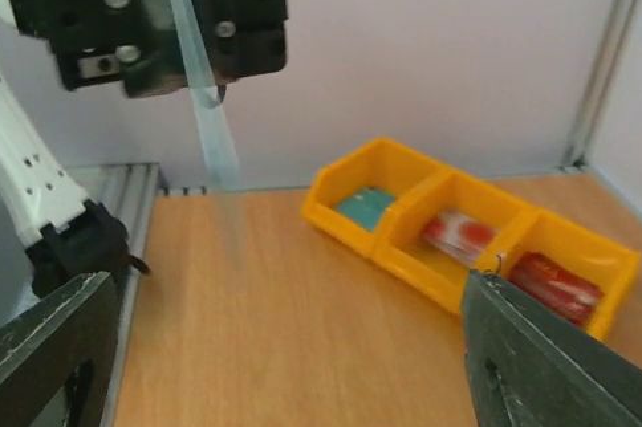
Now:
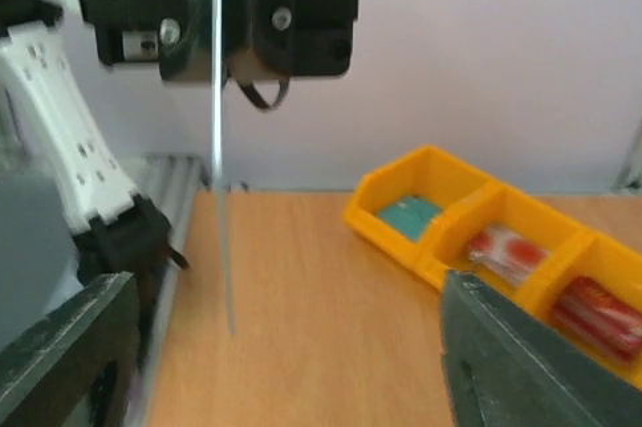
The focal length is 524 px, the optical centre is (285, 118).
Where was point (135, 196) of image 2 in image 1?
[86, 202]
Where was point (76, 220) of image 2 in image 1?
[27, 231]
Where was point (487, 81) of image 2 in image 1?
[433, 72]
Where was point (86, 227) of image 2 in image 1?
[38, 237]
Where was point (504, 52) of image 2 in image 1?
[448, 42]
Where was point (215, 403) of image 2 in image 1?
[181, 405]
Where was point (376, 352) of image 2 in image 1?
[338, 340]
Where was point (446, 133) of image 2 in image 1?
[398, 124]
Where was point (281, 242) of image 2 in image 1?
[242, 241]
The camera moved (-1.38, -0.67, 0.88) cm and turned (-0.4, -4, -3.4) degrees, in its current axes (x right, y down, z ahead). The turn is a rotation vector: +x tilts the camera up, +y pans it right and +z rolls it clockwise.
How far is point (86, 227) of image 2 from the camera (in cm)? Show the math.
Match in image 1: (38, 237)
Lens distortion: small
Corrected for the turn = (38, 237) rotated by (0.4, 4, 3.4) degrees = (75, 216)
Shift in x = 75 - 86 = -11 px
Pixels from centre = 75 - 285 = -210 px
Depth = (focal length · move right - pixels from centre · move ahead) / shift = (524 · (-1.38) - (-210) · 0.88) / (-11) = (-723.12 - (-184.8)) / (-11) = -538.32 / (-11) = 48.9 cm
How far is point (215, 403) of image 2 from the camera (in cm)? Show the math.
Match in image 1: (181, 405)
Lens distortion: small
Corrected for the turn = (181, 405) rotated by (0.4, 4, 3.4) degrees = (202, 391)
Shift in x = 202 - 215 = -13 px
Pixels from centre = 202 - 285 = -83 px
Depth = (focal length · move right - pixels from centre · move ahead) / shift = (524 · (-1.38) - (-83) · 0.88) / (-13) = (-723.12 - (-73.04)) / (-13) = -650.08 / (-13) = 50.0 cm
